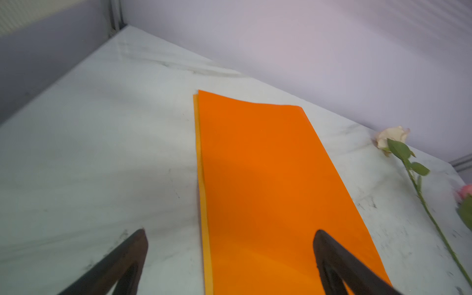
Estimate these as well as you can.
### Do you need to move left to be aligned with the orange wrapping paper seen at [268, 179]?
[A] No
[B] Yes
A

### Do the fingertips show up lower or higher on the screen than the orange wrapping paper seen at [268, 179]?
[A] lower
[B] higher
A

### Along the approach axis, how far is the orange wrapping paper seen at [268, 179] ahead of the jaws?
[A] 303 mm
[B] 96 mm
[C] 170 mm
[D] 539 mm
C

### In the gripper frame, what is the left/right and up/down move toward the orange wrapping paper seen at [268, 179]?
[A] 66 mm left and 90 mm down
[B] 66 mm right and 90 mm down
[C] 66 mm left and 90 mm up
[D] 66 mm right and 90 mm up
B

